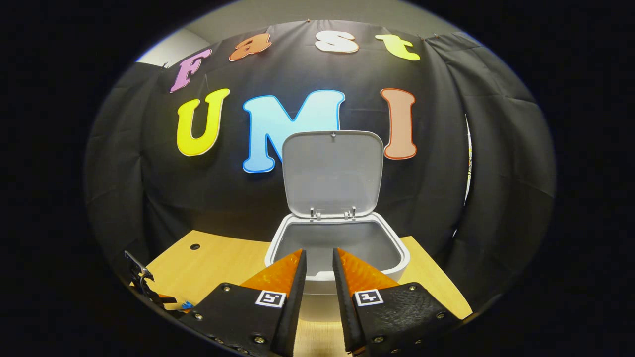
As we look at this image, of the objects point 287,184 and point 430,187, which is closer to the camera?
point 287,184

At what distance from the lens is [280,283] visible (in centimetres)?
8.3

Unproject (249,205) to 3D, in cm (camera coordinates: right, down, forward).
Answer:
(-25.5, 9.2, 55.0)

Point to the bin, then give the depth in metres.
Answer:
(319, 246), 0.363 metres

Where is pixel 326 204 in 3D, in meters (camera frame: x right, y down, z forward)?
(0.016, 0.049, 0.324)

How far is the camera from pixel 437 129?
46.9 cm

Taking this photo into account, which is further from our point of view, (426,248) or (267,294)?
(426,248)

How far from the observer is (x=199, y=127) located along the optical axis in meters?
0.465

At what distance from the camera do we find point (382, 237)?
0.270m

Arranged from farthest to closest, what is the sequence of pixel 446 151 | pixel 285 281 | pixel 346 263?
pixel 446 151 > pixel 346 263 > pixel 285 281

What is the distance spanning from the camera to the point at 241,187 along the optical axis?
52.8cm

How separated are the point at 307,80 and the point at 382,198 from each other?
0.558 metres

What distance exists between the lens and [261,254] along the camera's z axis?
53.1 cm

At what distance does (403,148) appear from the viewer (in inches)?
19.62

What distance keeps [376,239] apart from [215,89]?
805mm

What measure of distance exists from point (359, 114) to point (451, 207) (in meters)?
0.592

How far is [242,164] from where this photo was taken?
0.502 meters

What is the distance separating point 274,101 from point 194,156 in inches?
16.08
